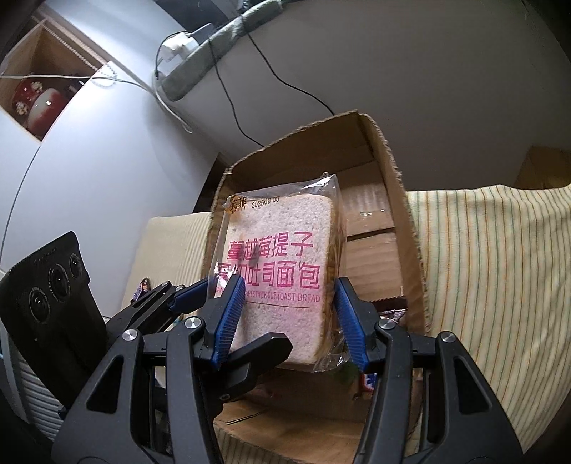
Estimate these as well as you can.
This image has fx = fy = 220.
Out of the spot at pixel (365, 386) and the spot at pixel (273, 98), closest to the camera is the spot at pixel (365, 386).
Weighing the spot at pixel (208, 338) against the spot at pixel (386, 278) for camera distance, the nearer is the spot at pixel (208, 338).
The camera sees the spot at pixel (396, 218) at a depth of 6.0 inches.
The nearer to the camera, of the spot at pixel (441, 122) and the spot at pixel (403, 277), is the spot at pixel (403, 277).
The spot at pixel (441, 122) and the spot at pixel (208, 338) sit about 21.0 inches from each other.
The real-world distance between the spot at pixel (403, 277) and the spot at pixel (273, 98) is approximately 17.8 inches.
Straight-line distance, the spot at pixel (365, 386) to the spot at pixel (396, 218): 4.9 inches.
